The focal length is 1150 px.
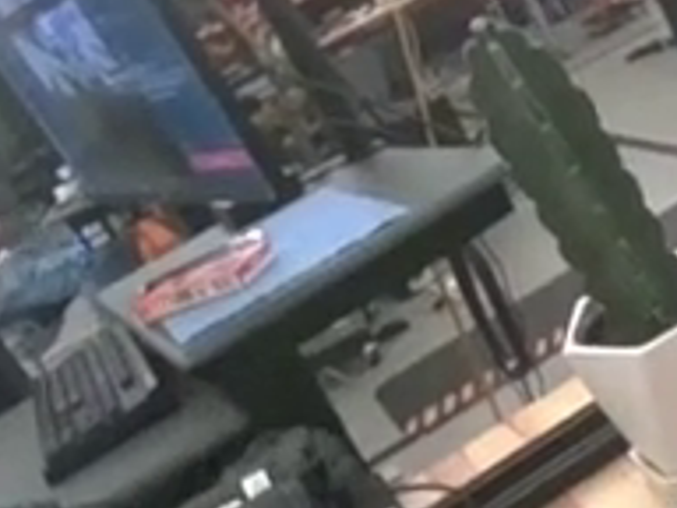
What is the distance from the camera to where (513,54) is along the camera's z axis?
72.3 centimetres

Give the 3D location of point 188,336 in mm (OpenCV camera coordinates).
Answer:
(-146, 88, 1268)

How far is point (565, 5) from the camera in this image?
18.094ft

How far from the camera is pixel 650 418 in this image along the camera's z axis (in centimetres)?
75.9

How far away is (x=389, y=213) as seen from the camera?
1.350 metres

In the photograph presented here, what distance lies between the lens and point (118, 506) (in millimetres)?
1224

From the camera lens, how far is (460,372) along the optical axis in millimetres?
3476

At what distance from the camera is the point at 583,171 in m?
0.751

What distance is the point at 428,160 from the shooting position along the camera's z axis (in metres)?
1.504

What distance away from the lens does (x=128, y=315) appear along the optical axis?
1.492 metres
